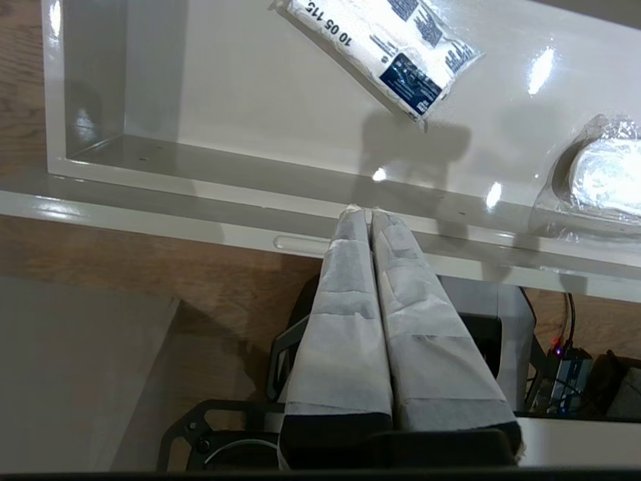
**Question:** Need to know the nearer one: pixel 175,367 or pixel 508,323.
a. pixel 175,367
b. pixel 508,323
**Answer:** b.

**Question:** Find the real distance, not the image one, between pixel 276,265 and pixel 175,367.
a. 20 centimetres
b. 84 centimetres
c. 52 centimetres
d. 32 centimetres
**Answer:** d.

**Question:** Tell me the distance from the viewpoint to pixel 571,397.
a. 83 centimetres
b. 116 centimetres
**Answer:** b.

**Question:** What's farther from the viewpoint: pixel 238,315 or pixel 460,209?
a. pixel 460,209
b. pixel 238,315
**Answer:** b.

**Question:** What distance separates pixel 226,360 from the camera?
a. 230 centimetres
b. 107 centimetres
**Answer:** b.

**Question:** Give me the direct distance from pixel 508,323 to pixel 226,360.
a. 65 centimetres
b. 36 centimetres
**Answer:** a.

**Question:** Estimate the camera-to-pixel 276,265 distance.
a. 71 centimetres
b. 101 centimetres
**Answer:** b.

